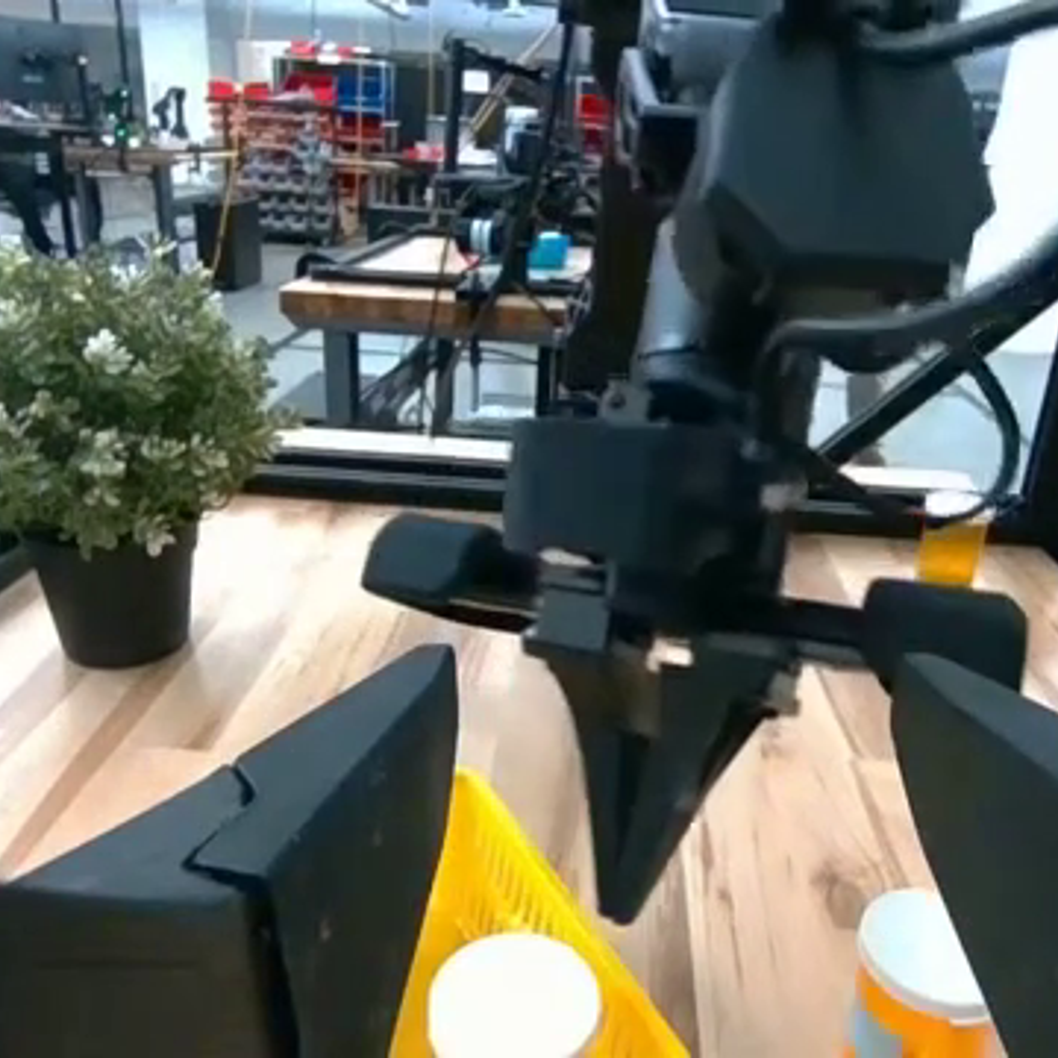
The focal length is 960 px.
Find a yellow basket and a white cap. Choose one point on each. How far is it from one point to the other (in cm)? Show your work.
Yellow basket: pixel (501, 894), depth ≈ 32.6 cm
White cap: pixel (515, 1000), depth ≈ 24.8 cm
Offset across the image ≈ 1.2 cm
Depth offset = 32.6 - 24.8 = 7.8 cm
Distance = √(offset across the image² + depth offset²) = √(1.2² + 7.8²) = 7.9 cm
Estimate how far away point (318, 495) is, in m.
0.745
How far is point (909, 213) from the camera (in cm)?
20.4
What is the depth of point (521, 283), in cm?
172.1
